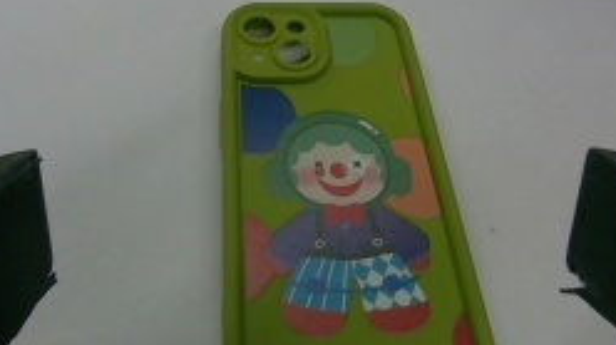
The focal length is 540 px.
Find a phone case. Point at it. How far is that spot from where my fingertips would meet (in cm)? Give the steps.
Where the fingertips would meet: pixel (311, 164), depth ≈ 11.4 cm
Phone case: pixel (358, 333), depth ≈ 15.0 cm
Forward = object depth − fingertip depth = 15.0 − 11.4 = 3.6 cm
Right of the fingertips ≈ 1.6 cm
Down from the fingertips ≈ 5.0 cm
Distance = √(forward² + right² + down²) = √(3.6² + 1.6² + 5.0²) = 6.4 cm
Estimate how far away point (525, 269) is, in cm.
17.6
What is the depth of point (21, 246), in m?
0.076
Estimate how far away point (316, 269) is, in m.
0.160
